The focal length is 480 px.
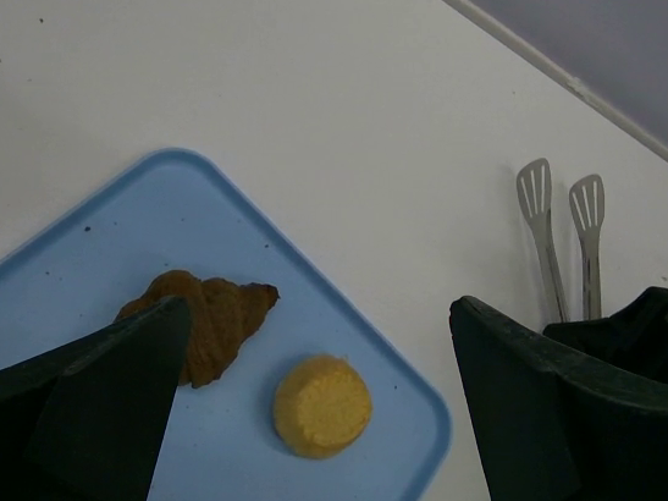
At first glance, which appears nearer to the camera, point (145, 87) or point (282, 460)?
point (282, 460)

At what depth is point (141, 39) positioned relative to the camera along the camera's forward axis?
14.24 inches

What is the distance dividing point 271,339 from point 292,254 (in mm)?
63

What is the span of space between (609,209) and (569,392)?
1.724ft

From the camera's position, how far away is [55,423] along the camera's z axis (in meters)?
0.08

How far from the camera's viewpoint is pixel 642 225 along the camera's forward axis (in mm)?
541

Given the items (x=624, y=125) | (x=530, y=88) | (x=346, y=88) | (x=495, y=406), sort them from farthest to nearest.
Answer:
1. (x=624, y=125)
2. (x=530, y=88)
3. (x=346, y=88)
4. (x=495, y=406)

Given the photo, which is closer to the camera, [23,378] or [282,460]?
[23,378]

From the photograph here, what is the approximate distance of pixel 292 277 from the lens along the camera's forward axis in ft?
1.16

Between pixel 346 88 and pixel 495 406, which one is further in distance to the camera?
pixel 346 88

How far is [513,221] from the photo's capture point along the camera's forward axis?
1.515 ft

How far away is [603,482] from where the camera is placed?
0.227 ft

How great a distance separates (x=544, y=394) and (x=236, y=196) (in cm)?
29.2

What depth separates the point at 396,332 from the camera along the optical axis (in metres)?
0.38

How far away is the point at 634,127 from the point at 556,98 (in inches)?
5.78

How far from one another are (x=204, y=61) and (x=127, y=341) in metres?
0.33

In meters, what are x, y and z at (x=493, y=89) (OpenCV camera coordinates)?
(0.170, -0.170, 0.504)

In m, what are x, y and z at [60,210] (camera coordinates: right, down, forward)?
(-0.176, -0.026, 0.307)

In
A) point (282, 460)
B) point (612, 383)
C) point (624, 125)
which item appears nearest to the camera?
point (612, 383)

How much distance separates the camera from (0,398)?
0.07m

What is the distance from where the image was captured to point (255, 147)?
375mm

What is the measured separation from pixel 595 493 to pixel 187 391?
0.27 meters

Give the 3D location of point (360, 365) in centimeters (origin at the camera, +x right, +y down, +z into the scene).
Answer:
(2.0, 8.6, 35.6)
